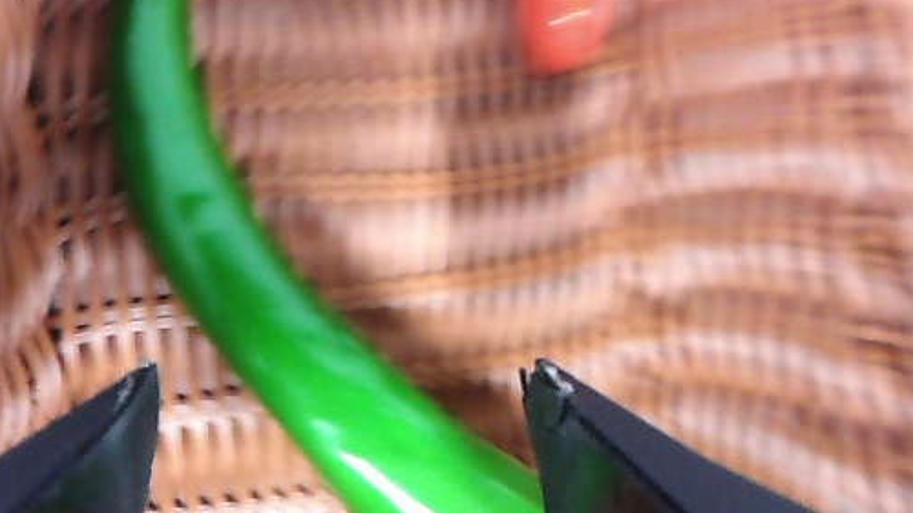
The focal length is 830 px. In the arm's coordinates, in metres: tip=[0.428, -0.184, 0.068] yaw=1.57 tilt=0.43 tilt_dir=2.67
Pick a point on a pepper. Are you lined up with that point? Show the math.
Pepper: pixel (276, 333)
Going straight down, the gripper lands at: (325, 371)
Error right in the image ~ -0.009 m
Error up in the image ~ 0.007 m
Image right, in the arm's axes = (cos(yaw), sin(yaw)) = (cos(1.57), sin(1.57)) = (0.001, 1.000)
Image up, in the arm's axes = (-sin(yaw), cos(yaw)) = (-1.000, 0.001)
Move = error right * image right + error up * image up = -0.009 * (0.001, 1.000) + 0.007 * (-1.000, 0.001) = (-0.007, -0.009) m
New position = tip + move = (0.428, -0.184) + (-0.007, -0.009) = (0.421, -0.193) m
Length of the move = sqrt((-0.007)**2 + (-0.009)**2) = 0.011 m
Lined up (within 0.02 m)? 0.011 < 0.02, so yes
